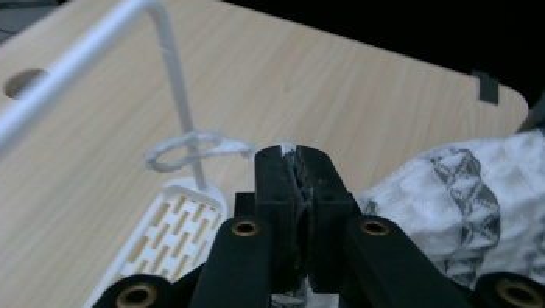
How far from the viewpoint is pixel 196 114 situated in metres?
0.352

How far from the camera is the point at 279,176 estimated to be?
87mm

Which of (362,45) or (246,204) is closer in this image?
(246,204)

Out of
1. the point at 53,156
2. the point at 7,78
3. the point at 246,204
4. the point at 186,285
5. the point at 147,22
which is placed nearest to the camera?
the point at 186,285

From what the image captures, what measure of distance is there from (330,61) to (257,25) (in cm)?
11.4

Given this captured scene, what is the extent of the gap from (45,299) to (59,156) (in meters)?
0.131

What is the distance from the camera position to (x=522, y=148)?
0.110m

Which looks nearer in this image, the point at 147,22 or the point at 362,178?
the point at 362,178

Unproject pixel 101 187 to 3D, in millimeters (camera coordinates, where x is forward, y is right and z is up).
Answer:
(294, -151, -30)

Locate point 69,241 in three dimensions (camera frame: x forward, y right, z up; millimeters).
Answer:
(263, -162, -70)

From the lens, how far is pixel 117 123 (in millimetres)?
338

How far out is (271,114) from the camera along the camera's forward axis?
35.9 cm

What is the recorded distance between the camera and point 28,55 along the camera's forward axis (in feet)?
1.285

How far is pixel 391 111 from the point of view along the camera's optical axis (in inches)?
14.63

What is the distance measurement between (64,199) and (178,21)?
0.278 metres

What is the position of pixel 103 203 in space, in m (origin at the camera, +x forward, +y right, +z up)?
(0.285, -0.145, -0.042)

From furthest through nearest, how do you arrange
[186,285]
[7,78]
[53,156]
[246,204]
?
1. [7,78]
2. [53,156]
3. [246,204]
4. [186,285]

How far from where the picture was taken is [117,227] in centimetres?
27.3

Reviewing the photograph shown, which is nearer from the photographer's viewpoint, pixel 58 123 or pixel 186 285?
pixel 186 285

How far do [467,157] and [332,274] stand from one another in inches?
2.07

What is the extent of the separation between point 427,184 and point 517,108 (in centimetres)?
37.2

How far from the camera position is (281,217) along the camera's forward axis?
0.079 m

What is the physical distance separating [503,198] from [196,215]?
22.4 cm
